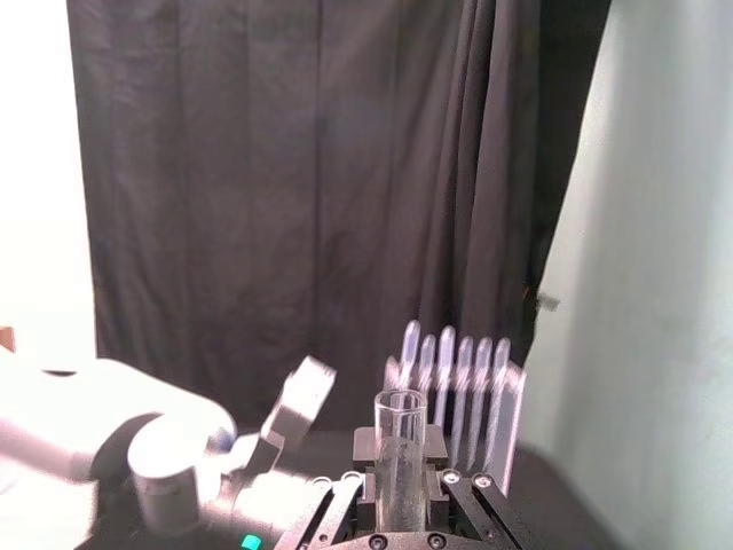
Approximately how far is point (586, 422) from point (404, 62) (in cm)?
103.1

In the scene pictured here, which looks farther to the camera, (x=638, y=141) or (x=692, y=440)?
(x=638, y=141)

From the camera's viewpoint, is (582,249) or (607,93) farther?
(582,249)

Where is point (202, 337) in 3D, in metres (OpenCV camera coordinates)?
(-0.458, 0.150, 1.219)

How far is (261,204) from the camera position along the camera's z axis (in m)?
1.164

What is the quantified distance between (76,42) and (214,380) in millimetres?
909

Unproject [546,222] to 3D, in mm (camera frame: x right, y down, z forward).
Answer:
(415, -140, 1061)

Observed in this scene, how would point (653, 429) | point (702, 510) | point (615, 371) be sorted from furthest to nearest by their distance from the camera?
point (615, 371) → point (653, 429) → point (702, 510)

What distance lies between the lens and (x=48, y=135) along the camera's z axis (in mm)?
1123

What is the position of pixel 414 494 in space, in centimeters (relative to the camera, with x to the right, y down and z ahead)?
(1.4, 6.8, 14.5)

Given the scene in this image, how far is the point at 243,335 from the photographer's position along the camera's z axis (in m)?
1.224

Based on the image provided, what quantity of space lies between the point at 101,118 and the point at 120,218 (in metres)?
0.248

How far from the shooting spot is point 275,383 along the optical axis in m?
1.248

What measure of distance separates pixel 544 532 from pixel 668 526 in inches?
23.85

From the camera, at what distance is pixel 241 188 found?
1158 millimetres

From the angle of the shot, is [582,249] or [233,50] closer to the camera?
[233,50]

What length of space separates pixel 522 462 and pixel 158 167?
1.057 meters

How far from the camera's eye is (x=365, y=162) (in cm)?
114.4

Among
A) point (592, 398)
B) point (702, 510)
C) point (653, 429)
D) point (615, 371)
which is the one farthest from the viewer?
point (592, 398)

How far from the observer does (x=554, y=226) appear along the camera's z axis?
1.077 meters

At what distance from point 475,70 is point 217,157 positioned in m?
0.661

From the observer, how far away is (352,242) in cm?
118.7

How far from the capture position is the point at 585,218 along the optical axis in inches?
47.28
